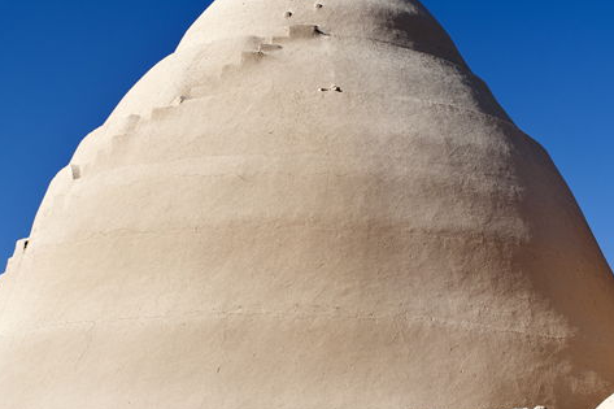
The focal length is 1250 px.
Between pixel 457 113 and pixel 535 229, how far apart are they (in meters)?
2.03

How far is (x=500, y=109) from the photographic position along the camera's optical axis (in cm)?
1823

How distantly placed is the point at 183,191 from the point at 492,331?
4241mm

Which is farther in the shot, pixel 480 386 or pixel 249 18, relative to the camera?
pixel 249 18

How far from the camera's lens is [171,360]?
1417cm

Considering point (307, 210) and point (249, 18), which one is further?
point (249, 18)

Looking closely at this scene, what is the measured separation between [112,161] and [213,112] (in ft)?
5.09

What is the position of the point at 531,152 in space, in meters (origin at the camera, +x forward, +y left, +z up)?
(17.54, -3.16, 0.73)

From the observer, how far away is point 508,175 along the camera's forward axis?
53.8 feet

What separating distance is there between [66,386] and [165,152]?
3.47 m

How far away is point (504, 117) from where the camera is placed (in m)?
18.0

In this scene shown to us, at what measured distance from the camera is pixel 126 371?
14.3m

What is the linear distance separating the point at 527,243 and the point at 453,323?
1922 mm

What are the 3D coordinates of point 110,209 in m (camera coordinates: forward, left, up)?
(16.08, 2.53, -0.07)

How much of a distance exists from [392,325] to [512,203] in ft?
9.32

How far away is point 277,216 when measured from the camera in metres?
15.2

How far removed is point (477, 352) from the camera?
14250mm

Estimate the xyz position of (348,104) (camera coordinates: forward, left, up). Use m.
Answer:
(16.45, -0.55, 1.32)

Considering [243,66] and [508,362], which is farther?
[243,66]

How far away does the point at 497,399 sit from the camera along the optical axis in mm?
13961

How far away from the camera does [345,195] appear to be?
604 inches
